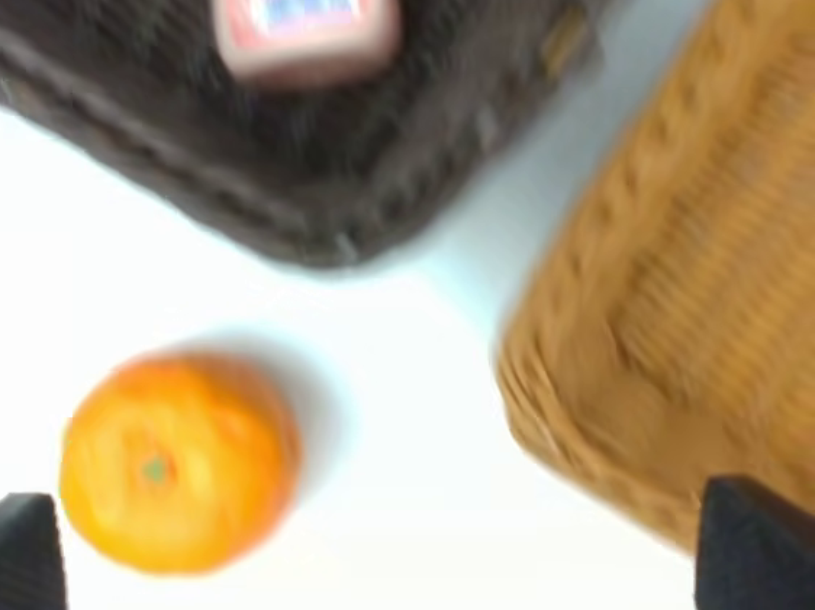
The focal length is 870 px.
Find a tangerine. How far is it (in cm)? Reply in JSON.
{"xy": [179, 461], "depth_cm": 24.8}
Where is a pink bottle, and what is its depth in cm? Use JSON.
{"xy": [305, 13], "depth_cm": 23.9}
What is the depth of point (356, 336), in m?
0.298
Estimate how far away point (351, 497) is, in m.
0.298
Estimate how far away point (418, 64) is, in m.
0.278
